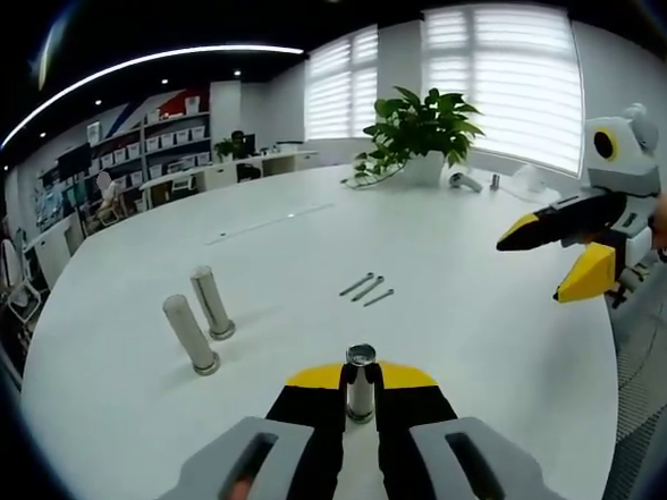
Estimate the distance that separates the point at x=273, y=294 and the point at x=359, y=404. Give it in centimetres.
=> 15.9
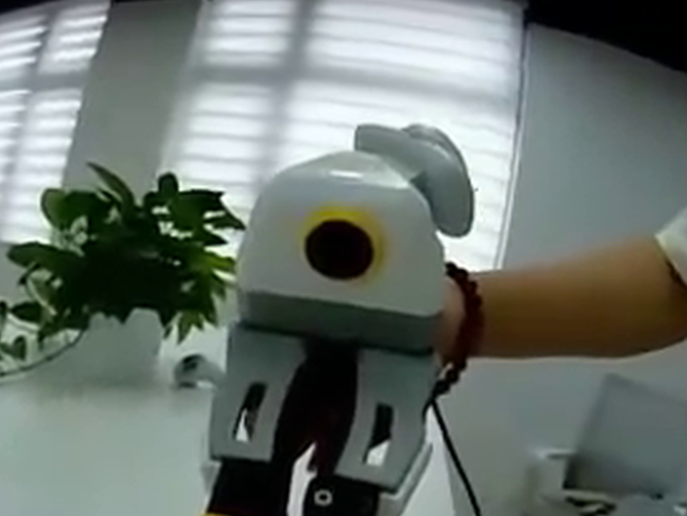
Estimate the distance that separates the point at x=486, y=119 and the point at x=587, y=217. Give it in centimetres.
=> 64.9
